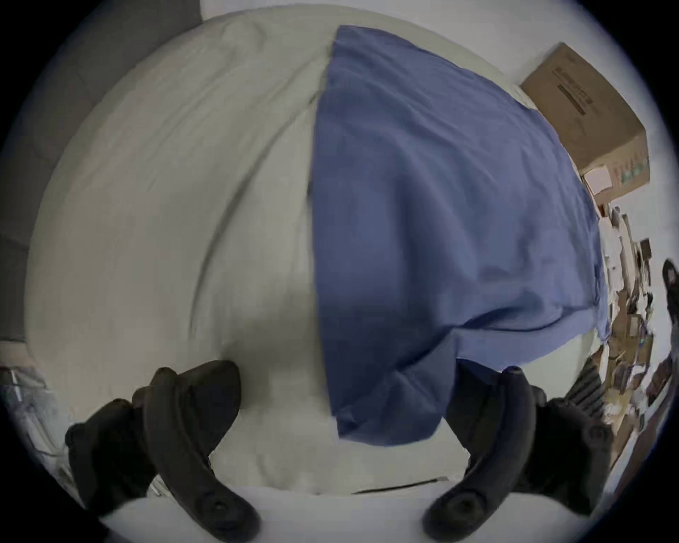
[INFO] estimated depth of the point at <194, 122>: 8.7 centimeters.
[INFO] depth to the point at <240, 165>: 8.5 centimeters.
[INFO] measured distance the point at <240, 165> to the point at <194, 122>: 6.7 centimeters.
